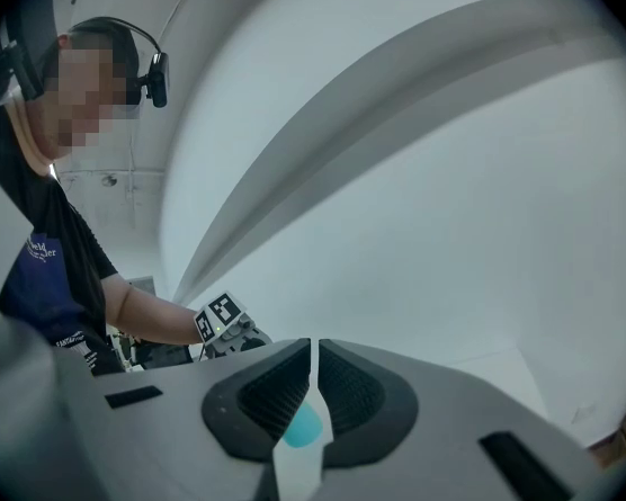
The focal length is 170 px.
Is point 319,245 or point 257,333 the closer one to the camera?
point 257,333

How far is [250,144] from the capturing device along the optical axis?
0.45 m

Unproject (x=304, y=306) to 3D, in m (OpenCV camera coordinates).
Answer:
(-0.030, 0.204, 0.595)

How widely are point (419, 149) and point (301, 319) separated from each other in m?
0.65

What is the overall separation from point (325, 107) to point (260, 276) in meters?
0.67

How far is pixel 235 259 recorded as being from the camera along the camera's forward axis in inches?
34.43

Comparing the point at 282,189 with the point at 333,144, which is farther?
the point at 282,189

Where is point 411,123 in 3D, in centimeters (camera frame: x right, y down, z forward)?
(24.4, -31.8, 33.4)

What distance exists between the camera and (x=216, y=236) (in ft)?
2.67

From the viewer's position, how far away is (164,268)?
2.08 meters

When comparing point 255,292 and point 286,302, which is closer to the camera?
point 286,302

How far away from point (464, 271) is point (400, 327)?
0.21m

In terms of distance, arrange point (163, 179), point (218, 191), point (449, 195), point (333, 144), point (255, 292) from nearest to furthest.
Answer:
point (449, 195)
point (333, 144)
point (218, 191)
point (255, 292)
point (163, 179)

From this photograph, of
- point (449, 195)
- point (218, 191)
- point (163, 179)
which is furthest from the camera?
point (163, 179)

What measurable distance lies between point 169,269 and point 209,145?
5.900 feet

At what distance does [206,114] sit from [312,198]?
87.7 cm

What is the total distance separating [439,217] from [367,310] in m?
0.30

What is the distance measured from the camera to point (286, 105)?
0.36m

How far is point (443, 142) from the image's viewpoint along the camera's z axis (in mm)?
300

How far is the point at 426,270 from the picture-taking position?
0.35m

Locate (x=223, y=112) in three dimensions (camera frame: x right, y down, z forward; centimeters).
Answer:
(-39.3, -62.2, 58.8)

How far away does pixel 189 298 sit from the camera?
1.76 m

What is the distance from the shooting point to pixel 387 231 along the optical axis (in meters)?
0.40
